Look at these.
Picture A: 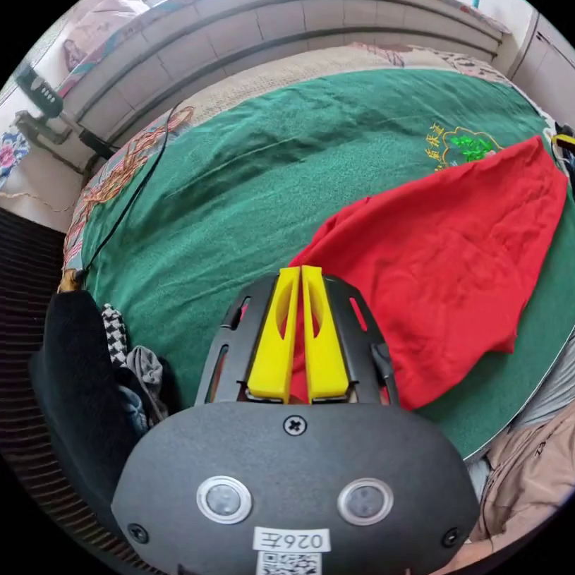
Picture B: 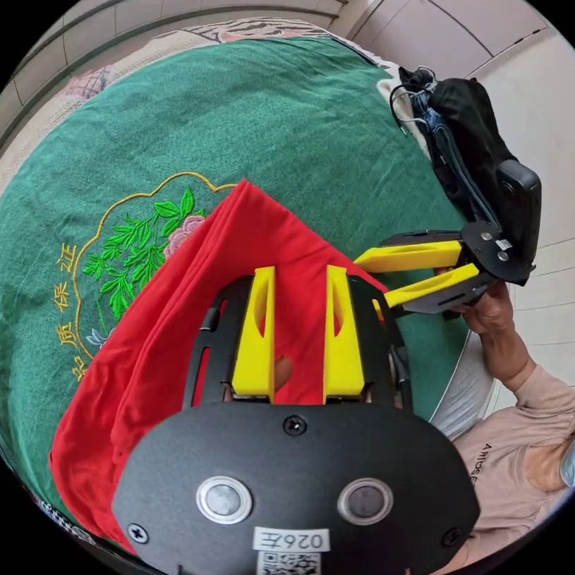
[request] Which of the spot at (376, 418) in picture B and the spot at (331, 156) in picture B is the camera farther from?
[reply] The spot at (331, 156) in picture B
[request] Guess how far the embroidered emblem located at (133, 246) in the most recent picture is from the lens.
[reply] Approx. 6.2 inches
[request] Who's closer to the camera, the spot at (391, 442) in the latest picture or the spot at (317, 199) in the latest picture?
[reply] The spot at (391, 442) in the latest picture
